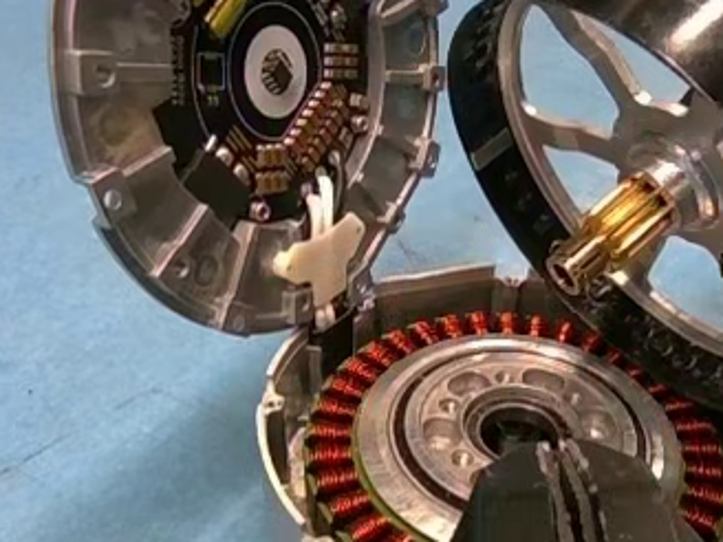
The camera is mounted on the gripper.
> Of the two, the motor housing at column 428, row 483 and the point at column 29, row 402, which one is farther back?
The point at column 29, row 402
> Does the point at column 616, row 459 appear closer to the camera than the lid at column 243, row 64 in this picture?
Yes
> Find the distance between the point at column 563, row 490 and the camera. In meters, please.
0.083 m
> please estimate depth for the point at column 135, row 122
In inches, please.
5.2 in
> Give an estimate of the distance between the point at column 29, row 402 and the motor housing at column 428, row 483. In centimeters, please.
9.9 cm
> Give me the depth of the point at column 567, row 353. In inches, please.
6.7 in
